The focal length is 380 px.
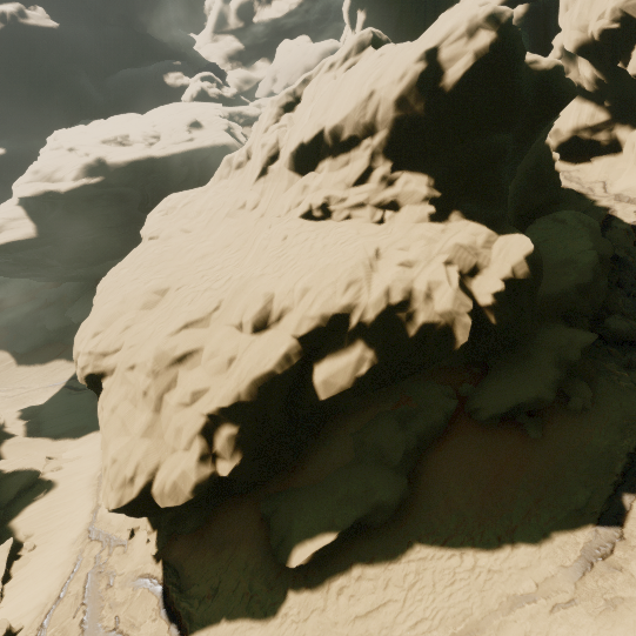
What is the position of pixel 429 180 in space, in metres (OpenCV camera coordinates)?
(3.90, -4.74, 13.02)

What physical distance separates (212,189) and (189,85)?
56.8m

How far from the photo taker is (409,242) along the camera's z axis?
1237 cm

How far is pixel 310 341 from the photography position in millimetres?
11921

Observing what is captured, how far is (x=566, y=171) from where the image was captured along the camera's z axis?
26.8 metres

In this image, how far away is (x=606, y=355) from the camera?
1299cm

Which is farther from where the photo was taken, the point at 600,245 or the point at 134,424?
the point at 600,245

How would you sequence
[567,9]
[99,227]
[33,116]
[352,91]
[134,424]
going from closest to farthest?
[134,424] < [352,91] < [567,9] < [99,227] < [33,116]

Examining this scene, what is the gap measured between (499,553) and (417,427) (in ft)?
13.1

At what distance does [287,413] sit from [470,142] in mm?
10914

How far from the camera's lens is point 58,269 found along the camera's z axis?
4734 centimetres

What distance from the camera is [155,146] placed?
44234mm

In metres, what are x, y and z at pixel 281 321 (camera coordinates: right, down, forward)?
(-1.15, 0.13, 12.32)

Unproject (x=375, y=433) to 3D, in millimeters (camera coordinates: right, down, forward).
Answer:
(1955, 3870, 12360)

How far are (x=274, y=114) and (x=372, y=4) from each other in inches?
1145

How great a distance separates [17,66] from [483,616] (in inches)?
3380

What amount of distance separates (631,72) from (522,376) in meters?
18.4

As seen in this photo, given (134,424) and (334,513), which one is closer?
(334,513)

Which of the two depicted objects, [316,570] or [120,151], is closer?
[316,570]

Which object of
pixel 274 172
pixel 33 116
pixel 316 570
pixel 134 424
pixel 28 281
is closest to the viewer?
pixel 316 570

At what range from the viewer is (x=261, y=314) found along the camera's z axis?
1255 centimetres

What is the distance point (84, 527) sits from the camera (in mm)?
20518

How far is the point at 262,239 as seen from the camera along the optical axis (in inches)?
604
